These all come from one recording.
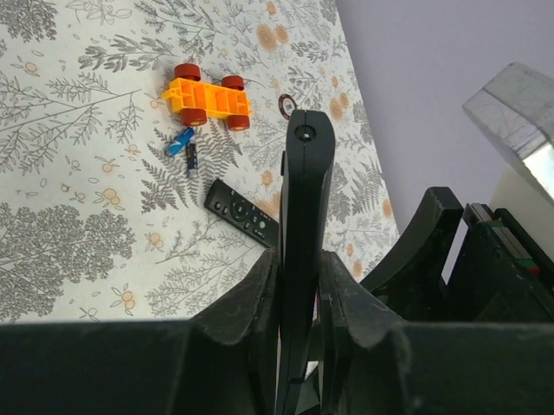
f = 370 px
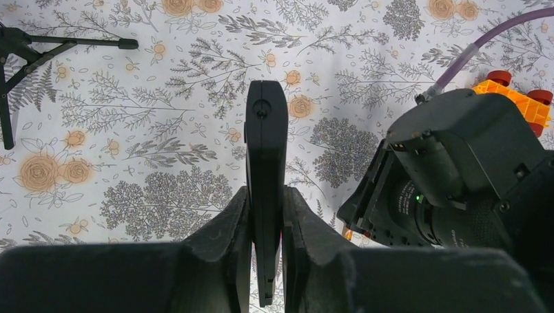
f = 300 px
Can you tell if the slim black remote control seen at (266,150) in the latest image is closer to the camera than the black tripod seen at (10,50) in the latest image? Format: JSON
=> {"answer": true}
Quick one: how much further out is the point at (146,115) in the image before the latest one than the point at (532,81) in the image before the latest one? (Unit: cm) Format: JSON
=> {"answer_cm": 28.4}
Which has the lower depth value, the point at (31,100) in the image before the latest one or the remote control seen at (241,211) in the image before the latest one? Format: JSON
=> {"answer": "point at (31,100) in the image before the latest one"}
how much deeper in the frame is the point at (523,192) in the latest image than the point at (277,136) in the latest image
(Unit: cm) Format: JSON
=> {"answer_cm": 6.1}
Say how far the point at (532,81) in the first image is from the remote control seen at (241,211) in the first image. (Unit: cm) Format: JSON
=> {"answer_cm": 36.5}
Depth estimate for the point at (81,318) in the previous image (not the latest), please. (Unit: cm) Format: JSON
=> {"answer_cm": 32.5}
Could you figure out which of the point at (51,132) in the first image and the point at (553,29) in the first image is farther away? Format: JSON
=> {"answer": "point at (553,29) in the first image"}
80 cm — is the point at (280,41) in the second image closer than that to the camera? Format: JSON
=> {"answer": true}
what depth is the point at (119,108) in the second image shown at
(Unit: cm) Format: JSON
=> {"answer_cm": 35.6}
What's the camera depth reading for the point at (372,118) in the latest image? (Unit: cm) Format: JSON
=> {"answer_cm": 39.2}
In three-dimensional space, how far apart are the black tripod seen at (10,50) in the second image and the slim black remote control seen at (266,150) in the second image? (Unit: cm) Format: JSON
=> {"answer_cm": 35.1}
